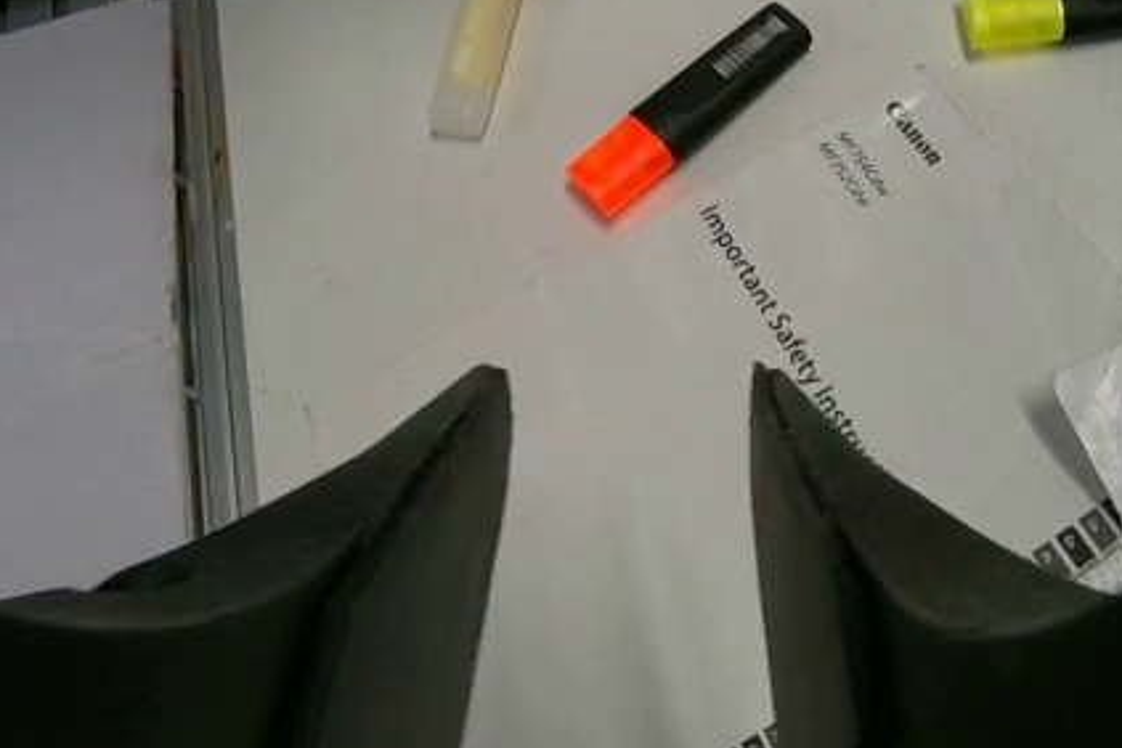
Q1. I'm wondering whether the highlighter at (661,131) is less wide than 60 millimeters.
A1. Yes

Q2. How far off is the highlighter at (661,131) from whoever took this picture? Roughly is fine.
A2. About 38 centimeters

